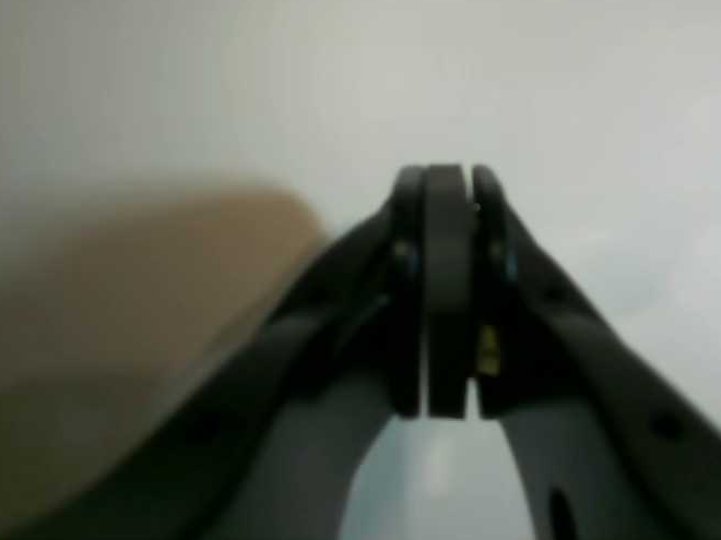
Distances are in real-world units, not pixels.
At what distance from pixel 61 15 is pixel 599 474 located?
0.171m

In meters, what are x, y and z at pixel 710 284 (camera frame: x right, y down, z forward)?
(0.091, 0.004, 0.144)

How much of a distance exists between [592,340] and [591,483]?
1.8cm

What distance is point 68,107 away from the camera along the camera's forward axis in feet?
0.542

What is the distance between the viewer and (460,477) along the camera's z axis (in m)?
0.154

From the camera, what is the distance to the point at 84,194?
0.542 ft

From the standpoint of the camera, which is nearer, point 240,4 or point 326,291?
point 326,291

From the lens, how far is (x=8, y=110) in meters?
0.167

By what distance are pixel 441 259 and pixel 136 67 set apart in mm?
110

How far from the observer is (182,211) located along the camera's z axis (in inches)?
6.40

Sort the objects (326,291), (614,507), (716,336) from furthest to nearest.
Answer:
(716,336) → (326,291) → (614,507)

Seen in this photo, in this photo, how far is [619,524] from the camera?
0.060m

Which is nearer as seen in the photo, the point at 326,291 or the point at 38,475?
the point at 326,291

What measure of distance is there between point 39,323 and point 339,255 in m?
0.109

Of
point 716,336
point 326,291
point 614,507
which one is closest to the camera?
point 614,507

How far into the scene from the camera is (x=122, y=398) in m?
0.166

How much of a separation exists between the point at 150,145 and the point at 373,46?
6.4 cm

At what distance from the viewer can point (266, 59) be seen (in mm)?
159

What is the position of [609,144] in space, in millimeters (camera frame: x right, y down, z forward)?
(65, -33, 147)

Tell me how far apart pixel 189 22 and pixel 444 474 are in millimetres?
136

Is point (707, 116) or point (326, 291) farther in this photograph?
point (707, 116)

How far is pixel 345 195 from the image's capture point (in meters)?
0.157

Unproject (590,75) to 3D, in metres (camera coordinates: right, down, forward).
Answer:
(0.061, -0.051, 0.148)
